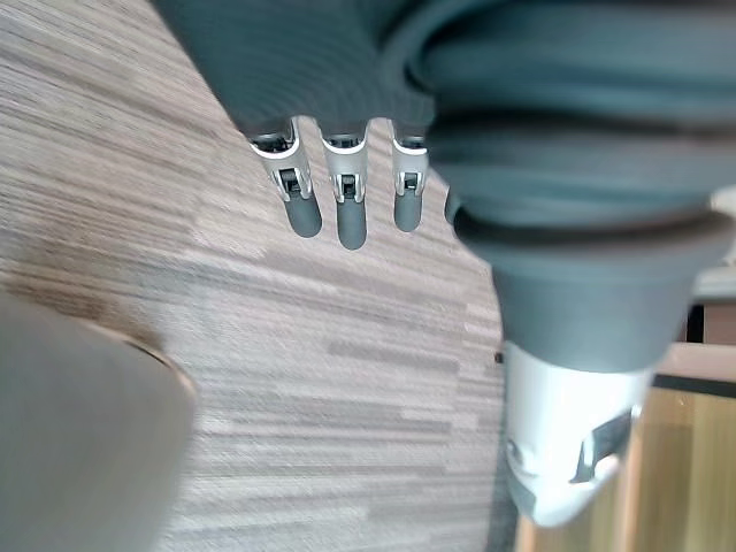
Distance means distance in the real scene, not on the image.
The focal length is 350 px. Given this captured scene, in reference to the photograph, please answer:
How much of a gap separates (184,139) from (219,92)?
1.667 ft

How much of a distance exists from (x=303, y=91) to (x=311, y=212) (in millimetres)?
96

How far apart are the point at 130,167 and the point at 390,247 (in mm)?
422

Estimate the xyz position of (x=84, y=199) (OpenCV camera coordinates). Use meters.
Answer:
(-0.370, -0.110, 0.441)

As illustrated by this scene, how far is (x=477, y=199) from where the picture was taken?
6.0cm

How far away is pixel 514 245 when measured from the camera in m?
0.061

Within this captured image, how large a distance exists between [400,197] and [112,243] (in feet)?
1.486

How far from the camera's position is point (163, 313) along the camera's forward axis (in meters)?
0.483

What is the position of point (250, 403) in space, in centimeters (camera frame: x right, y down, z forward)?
(-19.6, 18.2, 54.0)

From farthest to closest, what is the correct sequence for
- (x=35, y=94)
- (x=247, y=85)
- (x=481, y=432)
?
(x=481, y=432) > (x=35, y=94) > (x=247, y=85)

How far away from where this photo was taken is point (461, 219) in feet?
0.234

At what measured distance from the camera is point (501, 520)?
812 mm

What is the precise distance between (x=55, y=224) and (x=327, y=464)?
52.3cm

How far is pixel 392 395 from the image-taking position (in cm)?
67.3

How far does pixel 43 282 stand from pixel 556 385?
56.3 cm

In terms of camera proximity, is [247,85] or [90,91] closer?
[247,85]

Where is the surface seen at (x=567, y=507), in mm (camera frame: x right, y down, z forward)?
(52, 60, 95)

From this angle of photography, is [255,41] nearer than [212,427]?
Yes

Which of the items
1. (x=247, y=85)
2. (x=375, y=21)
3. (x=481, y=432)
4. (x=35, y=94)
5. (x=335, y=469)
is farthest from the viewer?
(x=481, y=432)

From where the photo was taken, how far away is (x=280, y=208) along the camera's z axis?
56.7 centimetres

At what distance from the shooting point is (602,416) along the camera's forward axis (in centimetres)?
6.6

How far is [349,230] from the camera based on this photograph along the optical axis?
17.3 cm

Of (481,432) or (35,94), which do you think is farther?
(481,432)
